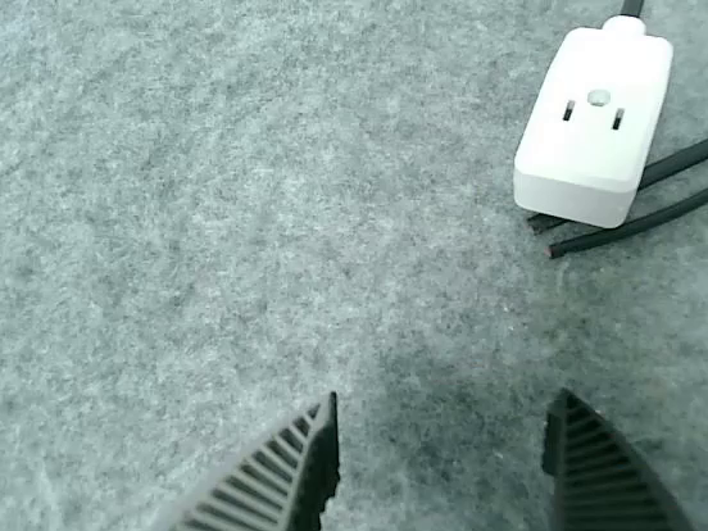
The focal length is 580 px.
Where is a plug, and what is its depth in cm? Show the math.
Pixel: (584, 148)
Endpoints: (536, 100), (652, 135)
Span in the image = sqrt((652 - 536)^2 + (135 - 100)^2) = 121 px
Real span: about 2.9 cm
Depth = focal length * real span / span in the image = 580 * 2.9 / 121 = 13.9 cm
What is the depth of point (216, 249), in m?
0.172
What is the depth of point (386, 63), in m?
0.182
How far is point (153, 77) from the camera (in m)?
0.194
